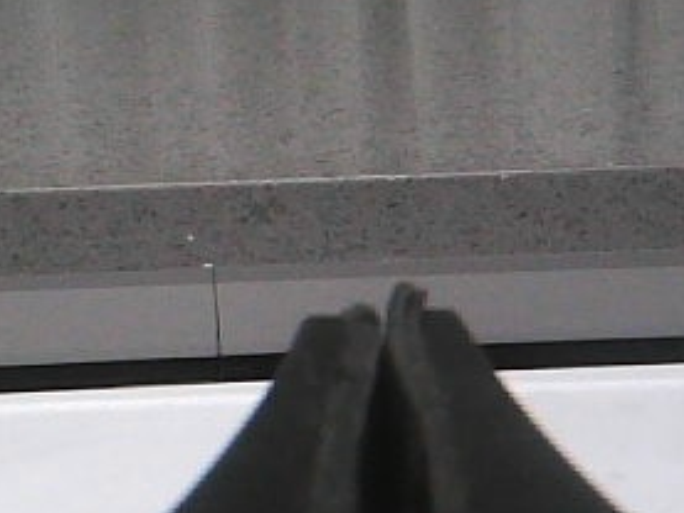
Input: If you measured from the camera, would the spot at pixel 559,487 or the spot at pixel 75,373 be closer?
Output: spot at pixel 559,487
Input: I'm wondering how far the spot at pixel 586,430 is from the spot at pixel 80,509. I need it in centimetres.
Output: 20.3
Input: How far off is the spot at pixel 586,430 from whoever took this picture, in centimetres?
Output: 51.0
